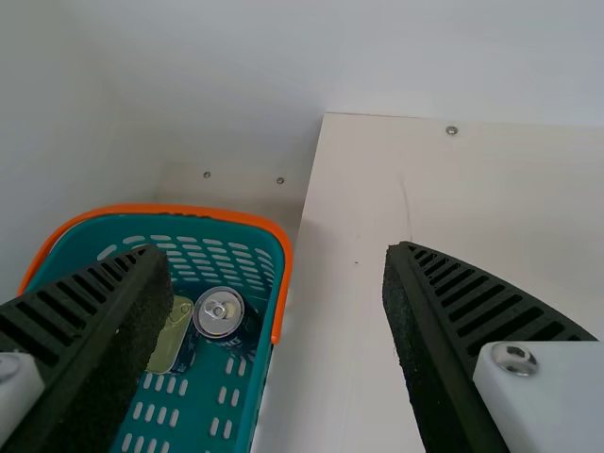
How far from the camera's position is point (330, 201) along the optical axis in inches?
17.47

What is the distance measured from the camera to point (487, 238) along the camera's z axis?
0.398m

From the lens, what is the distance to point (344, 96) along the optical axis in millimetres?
480

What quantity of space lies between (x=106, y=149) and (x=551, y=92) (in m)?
0.601

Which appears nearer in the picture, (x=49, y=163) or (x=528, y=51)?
(x=528, y=51)

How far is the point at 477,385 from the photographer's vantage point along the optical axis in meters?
0.066

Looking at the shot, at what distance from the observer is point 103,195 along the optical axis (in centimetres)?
56.6

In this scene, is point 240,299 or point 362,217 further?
point 362,217

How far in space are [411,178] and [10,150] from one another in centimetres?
47.3

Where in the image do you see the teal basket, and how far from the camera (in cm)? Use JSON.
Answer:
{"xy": [247, 415], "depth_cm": 28.8}

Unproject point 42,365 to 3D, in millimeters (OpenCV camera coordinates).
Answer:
(-48, 27, 68)

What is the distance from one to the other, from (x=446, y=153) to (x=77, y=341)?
0.458m

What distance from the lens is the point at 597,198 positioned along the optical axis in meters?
0.404

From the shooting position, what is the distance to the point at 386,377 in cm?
34.4

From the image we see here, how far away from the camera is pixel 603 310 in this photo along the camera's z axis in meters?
0.347

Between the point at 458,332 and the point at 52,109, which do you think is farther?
the point at 52,109

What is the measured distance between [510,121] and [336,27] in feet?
0.822

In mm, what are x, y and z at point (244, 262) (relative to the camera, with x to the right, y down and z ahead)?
(-72, 53, 465)

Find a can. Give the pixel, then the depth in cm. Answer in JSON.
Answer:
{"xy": [219, 312], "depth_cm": 37.9}

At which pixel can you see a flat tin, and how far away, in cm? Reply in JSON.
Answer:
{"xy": [172, 338], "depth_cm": 47.2}
